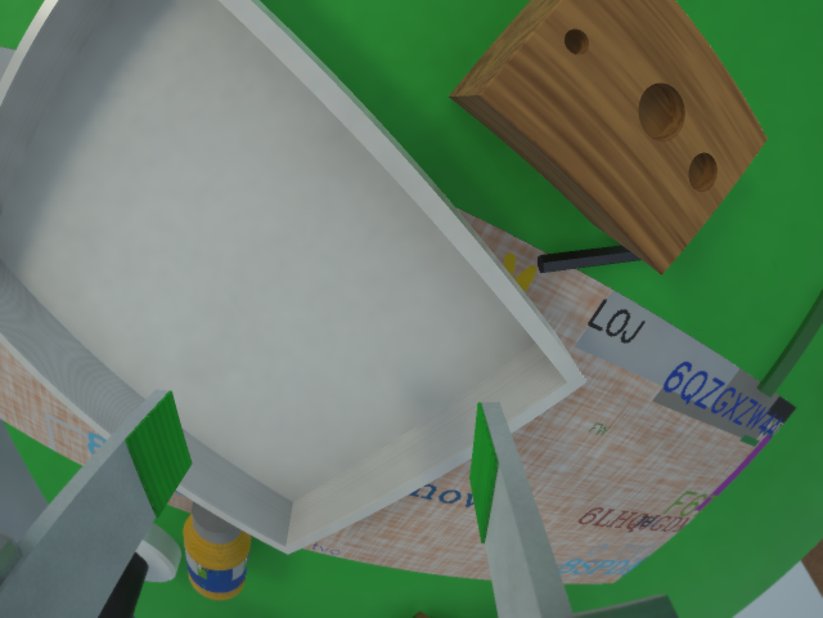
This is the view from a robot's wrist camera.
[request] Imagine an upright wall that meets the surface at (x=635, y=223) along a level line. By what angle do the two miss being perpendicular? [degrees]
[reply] 0
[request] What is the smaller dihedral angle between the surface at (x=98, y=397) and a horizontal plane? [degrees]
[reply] 90
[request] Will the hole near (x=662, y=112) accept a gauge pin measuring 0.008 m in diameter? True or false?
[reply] True
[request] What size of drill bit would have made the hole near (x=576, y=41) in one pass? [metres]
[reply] 0.007
